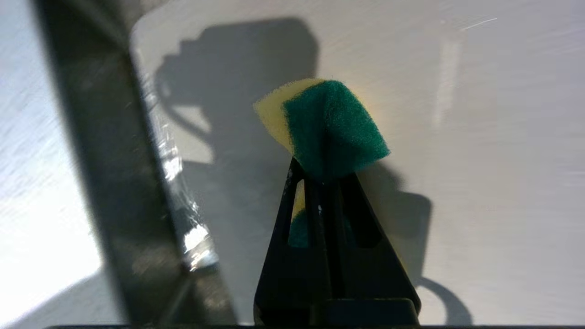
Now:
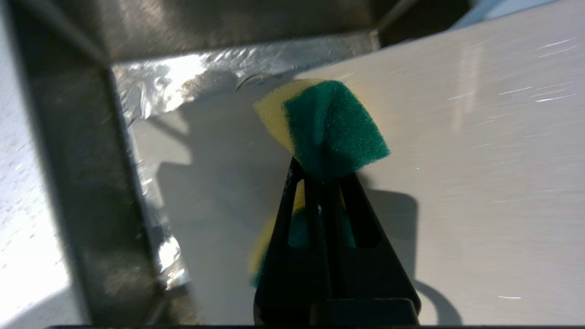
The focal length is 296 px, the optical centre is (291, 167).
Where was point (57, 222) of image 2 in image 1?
[87, 200]
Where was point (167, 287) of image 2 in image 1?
[191, 268]
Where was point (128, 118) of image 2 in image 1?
[149, 102]
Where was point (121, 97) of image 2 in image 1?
[143, 81]
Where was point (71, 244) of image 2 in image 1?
[100, 222]
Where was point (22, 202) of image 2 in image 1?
[54, 180]
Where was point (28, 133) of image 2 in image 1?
[57, 113]
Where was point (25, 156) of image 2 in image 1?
[56, 135]
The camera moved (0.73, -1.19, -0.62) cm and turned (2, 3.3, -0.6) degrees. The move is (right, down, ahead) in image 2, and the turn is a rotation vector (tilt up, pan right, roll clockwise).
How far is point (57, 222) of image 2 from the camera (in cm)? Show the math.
Match in image 1: (87, 200)
Lens distortion: small
With the camera's turn undone = (87, 200) rotated by (-2, -3.3, 0.6) degrees = (59, 210)
Disparity in y = 210 - 222 = -12 px
Pixels from centre = 210 - 167 = 43 px
Depth = (focal length * move down - pixels from centre * move ahead) / disparity = (296 * (-1.19) - 43 * (-0.62)) / (-12) = (-352.24 - (-26.66)) / (-12) = -325.58 / (-12) = 27.1 cm
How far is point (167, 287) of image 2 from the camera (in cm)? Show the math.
Match in image 1: (191, 268)
Lens distortion: small
With the camera's turn undone = (191, 268) rotated by (-2, -3.3, 0.6) degrees = (169, 281)
Disparity in y = 281 - 287 = -6 px, too small to triangulate
Estimated depth ≈ 47.4 cm
